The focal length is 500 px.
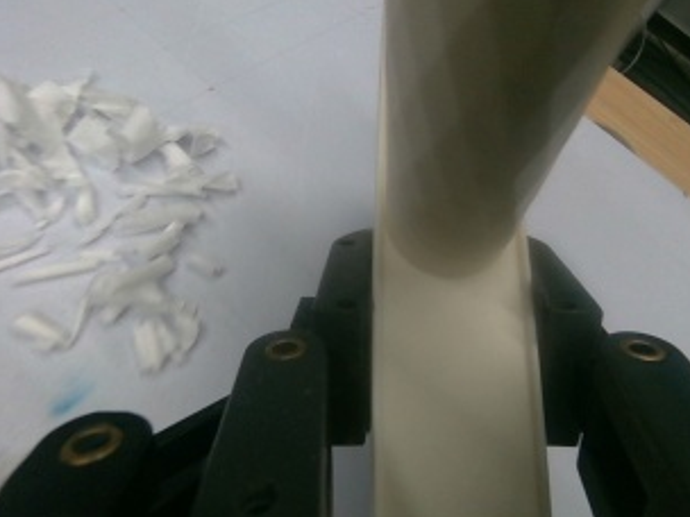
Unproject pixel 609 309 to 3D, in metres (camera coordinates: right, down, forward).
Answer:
(0.116, 0.022, 0.206)

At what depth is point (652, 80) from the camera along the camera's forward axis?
1356 millimetres

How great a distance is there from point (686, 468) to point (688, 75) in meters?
1.637

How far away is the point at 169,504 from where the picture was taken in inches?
2.49

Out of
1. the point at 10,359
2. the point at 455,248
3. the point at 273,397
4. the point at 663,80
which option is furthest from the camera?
the point at 663,80

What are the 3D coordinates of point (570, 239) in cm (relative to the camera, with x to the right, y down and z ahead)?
(10.6, -0.9, 22.1)

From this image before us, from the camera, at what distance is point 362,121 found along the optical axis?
232 mm

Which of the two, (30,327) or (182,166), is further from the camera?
(182,166)

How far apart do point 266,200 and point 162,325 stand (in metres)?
0.062

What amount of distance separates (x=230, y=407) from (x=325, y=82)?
204 millimetres

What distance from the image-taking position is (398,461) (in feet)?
0.239

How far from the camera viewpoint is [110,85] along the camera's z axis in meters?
0.215

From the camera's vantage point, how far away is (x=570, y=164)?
0.806 ft

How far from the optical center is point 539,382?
76 millimetres

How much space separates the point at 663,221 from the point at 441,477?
231 millimetres

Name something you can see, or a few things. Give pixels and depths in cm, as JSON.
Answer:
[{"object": "handle", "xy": [461, 268], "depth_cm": 9.0}]

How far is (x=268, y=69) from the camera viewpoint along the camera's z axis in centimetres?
23.7

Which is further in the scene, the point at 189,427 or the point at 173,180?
the point at 173,180
